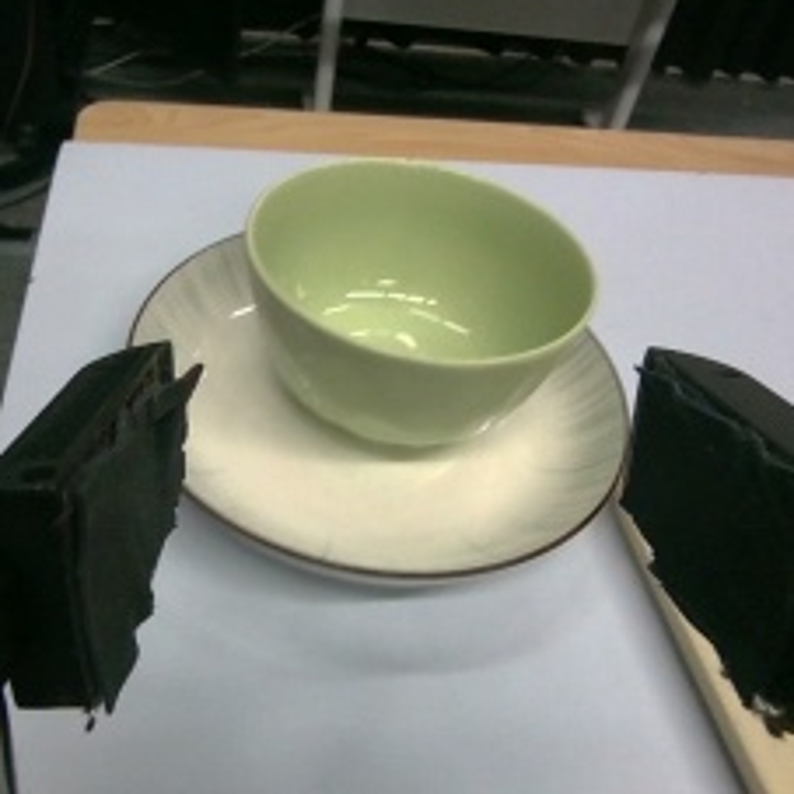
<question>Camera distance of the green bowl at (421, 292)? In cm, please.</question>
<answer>Approximately 32.0 centimeters</answer>
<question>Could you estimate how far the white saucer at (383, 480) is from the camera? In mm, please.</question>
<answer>Approximately 268 millimeters</answer>
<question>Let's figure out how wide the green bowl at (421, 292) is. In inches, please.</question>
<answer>Approximately 4.4 inches</answer>
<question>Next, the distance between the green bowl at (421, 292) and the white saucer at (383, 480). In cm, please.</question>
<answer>Approximately 9.1 centimeters</answer>
